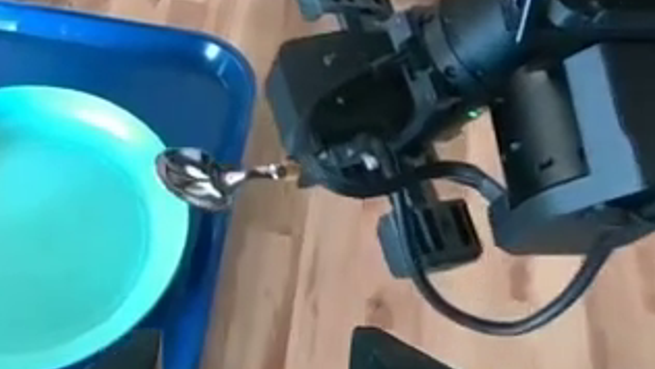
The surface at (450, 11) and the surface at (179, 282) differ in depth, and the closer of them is the surface at (450, 11).
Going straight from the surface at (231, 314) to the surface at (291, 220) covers 99mm.
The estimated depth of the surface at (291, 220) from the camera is 554mm.
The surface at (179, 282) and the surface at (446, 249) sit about 225mm from each other.
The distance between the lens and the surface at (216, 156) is 577mm.
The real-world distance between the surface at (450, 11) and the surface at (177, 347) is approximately 286mm.
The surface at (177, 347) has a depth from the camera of 458mm.
